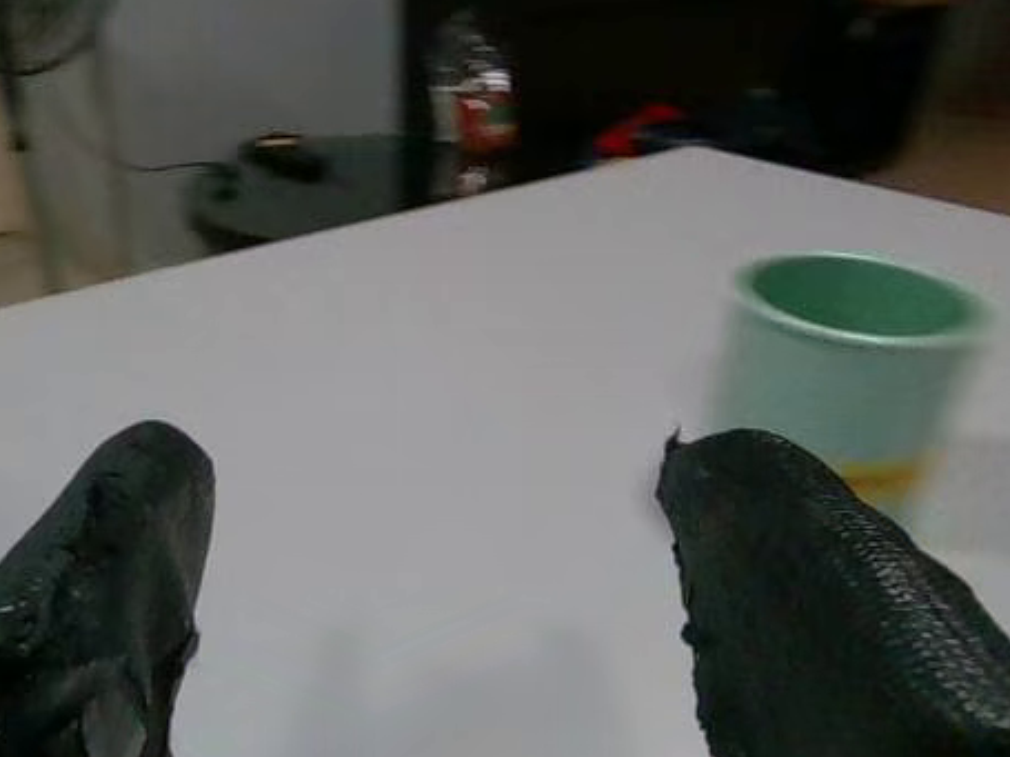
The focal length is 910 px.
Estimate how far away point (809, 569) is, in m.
0.071
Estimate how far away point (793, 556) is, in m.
0.073
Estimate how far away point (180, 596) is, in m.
0.090
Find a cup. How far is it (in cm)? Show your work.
Pixel: (837, 367)
Edge pixels: (730, 309), (945, 408)
Span in pixels = √((945 - 730)² + (408 - 309)²) = 237 px
Physical span ≈ 7.4 cm
Distance from the camera = focal length × physical span / span in pixels = 910 × 7.4 / 237 = 28.4 cm
